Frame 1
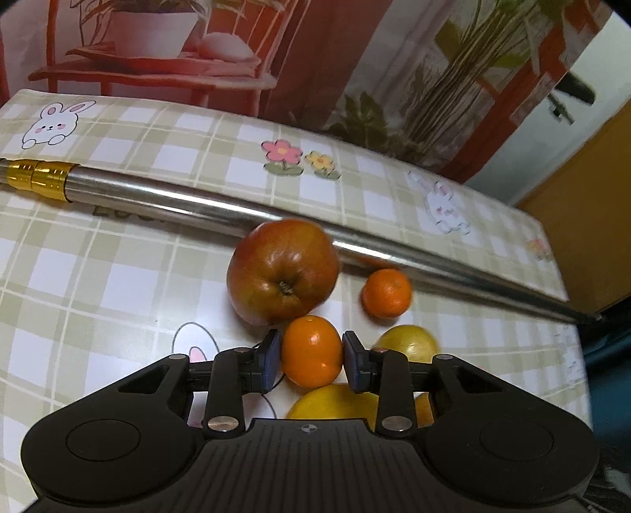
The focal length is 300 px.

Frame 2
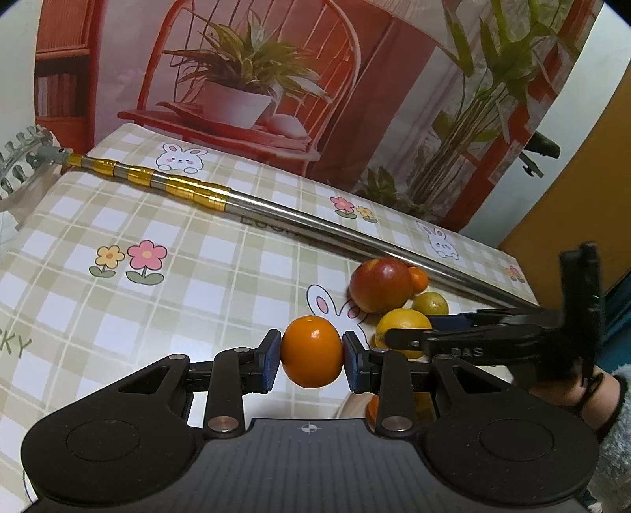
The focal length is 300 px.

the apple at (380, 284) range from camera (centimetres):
29.0
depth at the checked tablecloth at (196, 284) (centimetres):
26.4
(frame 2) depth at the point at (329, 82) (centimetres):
50.0
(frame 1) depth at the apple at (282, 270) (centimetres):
14.5
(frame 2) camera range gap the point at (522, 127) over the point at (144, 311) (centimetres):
33.0
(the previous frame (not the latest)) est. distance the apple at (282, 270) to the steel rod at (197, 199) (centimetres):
8.6
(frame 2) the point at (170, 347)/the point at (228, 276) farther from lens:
point at (228, 276)
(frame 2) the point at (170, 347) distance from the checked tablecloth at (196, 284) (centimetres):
7.0
